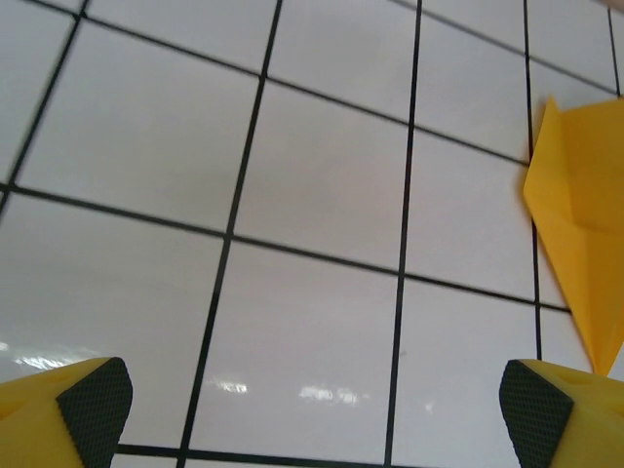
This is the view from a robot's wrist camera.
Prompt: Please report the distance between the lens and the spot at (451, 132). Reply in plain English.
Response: Seen from the camera, the spot at (451, 132) lies at a depth of 26.1 cm.

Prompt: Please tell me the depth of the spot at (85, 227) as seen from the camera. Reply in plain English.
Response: The distance between the camera and the spot at (85, 227) comes out to 17.7 cm.

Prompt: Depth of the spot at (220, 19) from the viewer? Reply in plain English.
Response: The distance from the camera to the spot at (220, 19) is 22.8 cm.

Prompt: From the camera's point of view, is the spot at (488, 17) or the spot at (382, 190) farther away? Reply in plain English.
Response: Seen from the camera, of the spot at (382, 190) and the spot at (488, 17) the further one is the spot at (488, 17).

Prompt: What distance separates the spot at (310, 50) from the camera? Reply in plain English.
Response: From the lens, the spot at (310, 50) is about 24.2 cm away.

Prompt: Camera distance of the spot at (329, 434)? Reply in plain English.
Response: Looking through the camera, the spot at (329, 434) is about 18.7 cm away.

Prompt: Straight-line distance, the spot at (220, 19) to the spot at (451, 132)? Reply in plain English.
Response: Going straight from the spot at (220, 19) to the spot at (451, 132) covers 16.4 cm.

